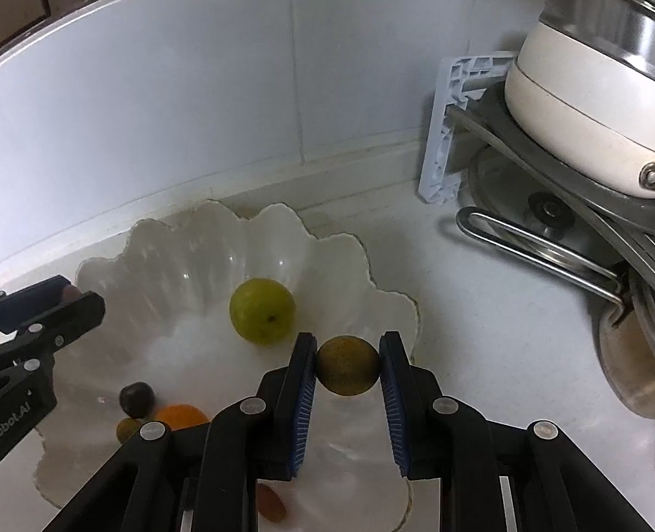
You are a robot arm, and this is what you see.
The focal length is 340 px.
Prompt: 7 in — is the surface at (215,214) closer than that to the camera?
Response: No.

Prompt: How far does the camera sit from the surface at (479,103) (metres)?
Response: Approx. 0.240 m.

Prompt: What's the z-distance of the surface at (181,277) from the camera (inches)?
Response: Approx. 10.4 in.

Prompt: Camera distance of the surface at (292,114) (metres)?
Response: Approx. 0.285 m.

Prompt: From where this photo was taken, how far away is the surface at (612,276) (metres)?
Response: Approx. 0.204 m.

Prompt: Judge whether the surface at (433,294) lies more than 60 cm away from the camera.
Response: No.

